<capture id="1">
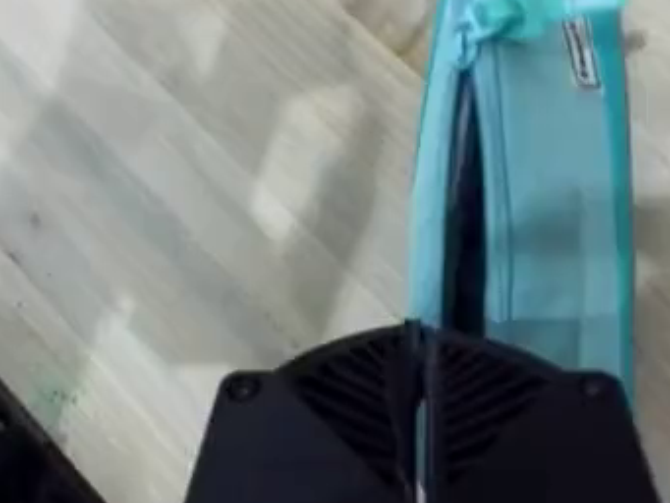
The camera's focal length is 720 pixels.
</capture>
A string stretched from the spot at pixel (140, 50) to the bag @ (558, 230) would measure 26 cm.
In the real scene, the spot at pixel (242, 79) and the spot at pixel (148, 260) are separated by 11 cm, point to point.
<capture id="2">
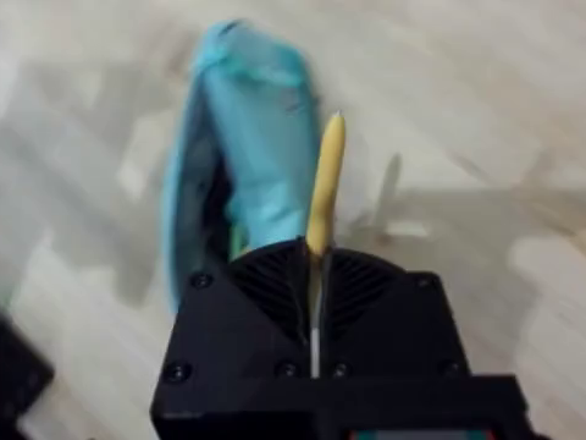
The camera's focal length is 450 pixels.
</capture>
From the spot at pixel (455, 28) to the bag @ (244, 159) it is 19 cm.
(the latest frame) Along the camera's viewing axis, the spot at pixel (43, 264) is 43 cm out.
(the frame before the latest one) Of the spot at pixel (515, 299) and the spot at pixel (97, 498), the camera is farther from the spot at pixel (97, 498).
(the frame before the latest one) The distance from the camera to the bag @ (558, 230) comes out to 24 cm.
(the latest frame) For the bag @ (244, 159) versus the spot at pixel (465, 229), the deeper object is the spot at pixel (465, 229).
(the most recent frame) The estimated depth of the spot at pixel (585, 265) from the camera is 31 cm.
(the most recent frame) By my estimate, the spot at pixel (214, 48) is 28 cm from the camera.
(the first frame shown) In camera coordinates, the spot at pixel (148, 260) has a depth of 40 cm.
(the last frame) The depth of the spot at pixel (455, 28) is 33 cm.
